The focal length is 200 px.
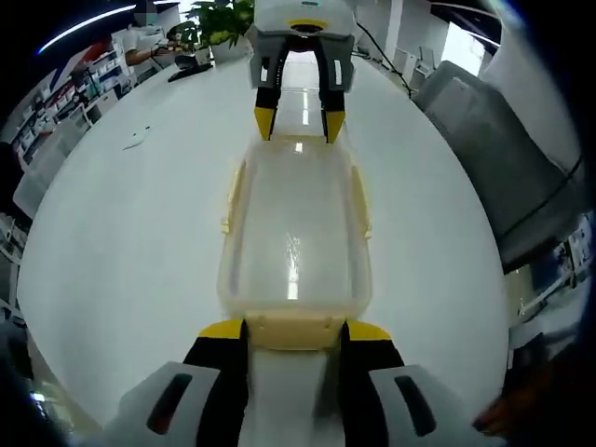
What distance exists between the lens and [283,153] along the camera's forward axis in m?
0.211

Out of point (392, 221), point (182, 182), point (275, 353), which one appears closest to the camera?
point (275, 353)

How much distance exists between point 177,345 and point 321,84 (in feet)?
0.870

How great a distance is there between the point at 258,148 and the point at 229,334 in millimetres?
199

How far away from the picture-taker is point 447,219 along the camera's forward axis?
0.180 meters

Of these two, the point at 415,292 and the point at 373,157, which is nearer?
the point at 415,292

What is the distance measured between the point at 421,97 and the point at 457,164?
239mm

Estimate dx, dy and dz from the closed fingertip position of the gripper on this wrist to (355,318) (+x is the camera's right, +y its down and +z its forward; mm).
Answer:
(47, 14, 6)

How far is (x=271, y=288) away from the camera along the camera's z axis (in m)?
0.143

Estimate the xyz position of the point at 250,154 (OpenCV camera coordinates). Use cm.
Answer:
(-5.2, -8.9, 21.3)

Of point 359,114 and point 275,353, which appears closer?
point 275,353

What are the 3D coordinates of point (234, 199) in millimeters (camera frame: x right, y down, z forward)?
(-57, -29, 177)

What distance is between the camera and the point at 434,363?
11.0cm

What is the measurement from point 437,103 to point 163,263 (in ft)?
1.911

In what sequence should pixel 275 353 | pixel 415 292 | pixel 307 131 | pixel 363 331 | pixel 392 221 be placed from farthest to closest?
pixel 307 131
pixel 392 221
pixel 415 292
pixel 275 353
pixel 363 331

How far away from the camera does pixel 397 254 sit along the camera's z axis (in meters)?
0.160

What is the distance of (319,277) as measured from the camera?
0.485 ft

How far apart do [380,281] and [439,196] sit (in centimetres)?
14.7

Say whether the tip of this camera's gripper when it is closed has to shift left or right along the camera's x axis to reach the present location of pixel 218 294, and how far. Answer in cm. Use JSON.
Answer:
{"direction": "left", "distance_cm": 5.8}

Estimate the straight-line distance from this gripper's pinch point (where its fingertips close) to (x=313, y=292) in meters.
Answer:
0.024

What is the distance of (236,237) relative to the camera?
0.162 meters

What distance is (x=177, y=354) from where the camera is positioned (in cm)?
11.6

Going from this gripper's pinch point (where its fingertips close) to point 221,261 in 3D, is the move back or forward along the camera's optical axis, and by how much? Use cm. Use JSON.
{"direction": "forward", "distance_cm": 3.0}

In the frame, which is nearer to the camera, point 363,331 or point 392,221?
point 363,331

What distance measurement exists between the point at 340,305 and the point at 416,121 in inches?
14.67

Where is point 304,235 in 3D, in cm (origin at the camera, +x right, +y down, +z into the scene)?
(0.7, 0.4, 16.4)

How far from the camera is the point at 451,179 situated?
21.3cm
